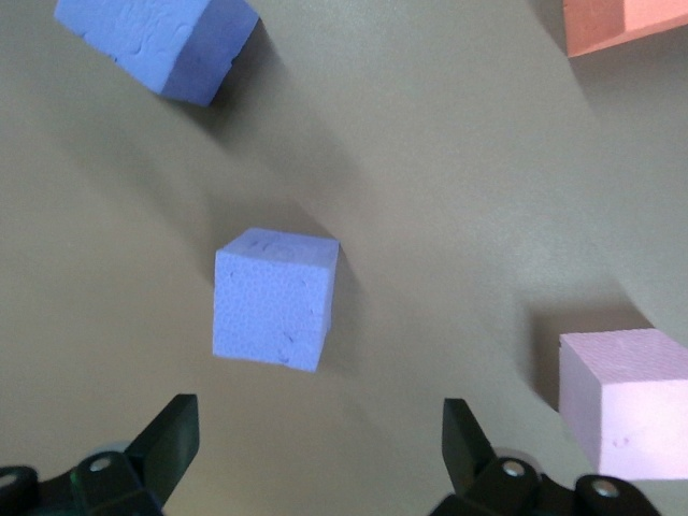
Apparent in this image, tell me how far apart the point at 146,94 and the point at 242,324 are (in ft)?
0.505

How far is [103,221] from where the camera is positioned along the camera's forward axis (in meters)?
0.279

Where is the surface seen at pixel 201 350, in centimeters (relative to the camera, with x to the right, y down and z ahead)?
(-10.5, 6.4, 30.0)

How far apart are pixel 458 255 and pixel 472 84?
100 millimetres

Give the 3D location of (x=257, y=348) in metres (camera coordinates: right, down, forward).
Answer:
(-0.049, 0.047, 0.226)

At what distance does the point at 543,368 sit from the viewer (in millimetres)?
279

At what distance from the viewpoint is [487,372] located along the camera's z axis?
0.284 m

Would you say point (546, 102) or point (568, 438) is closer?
point (546, 102)

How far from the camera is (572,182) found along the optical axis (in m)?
0.243

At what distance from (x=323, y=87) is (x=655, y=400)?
0.814 feet

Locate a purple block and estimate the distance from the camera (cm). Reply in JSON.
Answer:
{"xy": [273, 312], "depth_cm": 21.9}

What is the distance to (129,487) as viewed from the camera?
9.2 centimetres

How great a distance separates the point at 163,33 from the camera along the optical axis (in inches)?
7.34

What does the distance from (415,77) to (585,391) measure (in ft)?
0.672

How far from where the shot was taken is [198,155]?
0.260 meters

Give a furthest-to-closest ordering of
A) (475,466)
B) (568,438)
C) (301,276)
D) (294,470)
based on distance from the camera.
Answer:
(294,470) > (568,438) > (301,276) > (475,466)

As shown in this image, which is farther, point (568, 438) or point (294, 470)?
point (294, 470)

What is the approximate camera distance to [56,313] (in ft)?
0.994
